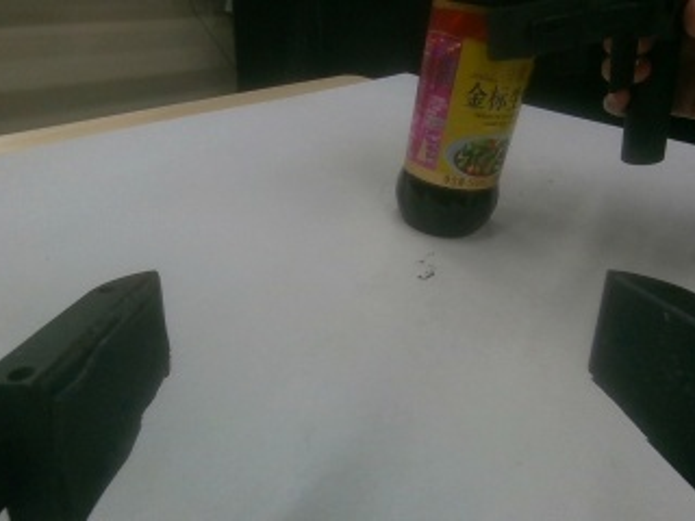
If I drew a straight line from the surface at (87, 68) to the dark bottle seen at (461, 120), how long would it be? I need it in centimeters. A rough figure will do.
The distance is about 150 cm.
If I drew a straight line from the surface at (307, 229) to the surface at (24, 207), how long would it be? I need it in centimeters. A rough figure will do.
The distance is about 18 cm.
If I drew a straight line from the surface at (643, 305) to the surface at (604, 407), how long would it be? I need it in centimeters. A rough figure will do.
The distance is about 14 cm.
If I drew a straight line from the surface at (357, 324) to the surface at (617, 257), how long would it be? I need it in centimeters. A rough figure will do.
The distance is about 19 cm.
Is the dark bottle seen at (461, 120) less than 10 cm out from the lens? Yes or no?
no
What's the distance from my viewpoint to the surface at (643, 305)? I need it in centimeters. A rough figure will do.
That's 8 cm.
